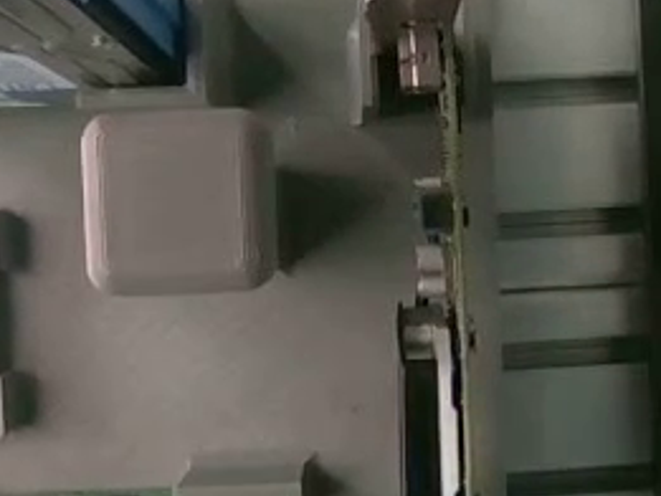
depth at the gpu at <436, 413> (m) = 0.220
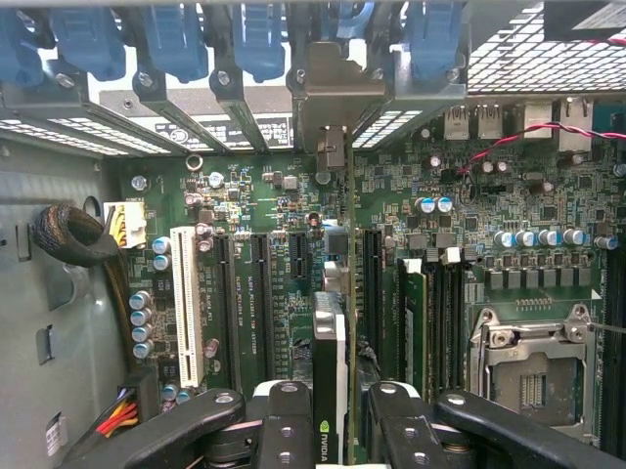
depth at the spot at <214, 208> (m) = 0.211
